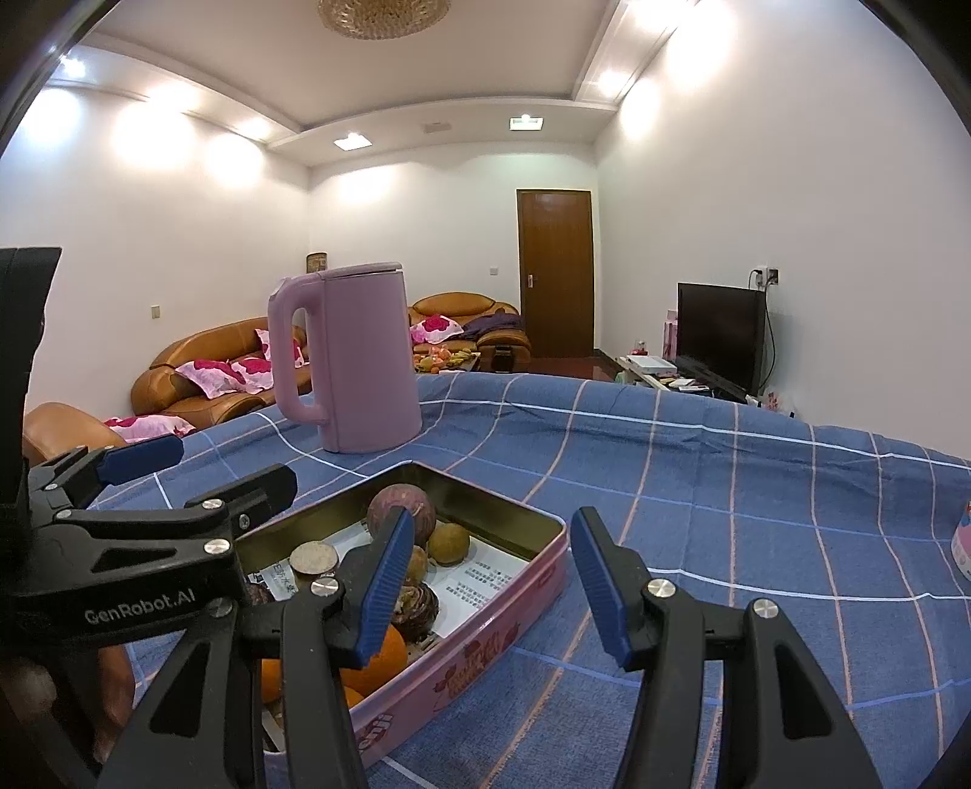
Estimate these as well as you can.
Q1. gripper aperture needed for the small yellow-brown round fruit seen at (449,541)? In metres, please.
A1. 0.028 metres

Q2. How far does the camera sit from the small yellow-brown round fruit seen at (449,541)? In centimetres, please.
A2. 23.6 centimetres

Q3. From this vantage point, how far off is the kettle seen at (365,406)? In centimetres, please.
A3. 40.7 centimetres

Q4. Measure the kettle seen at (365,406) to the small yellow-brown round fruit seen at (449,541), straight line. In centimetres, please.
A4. 22.6 centimetres

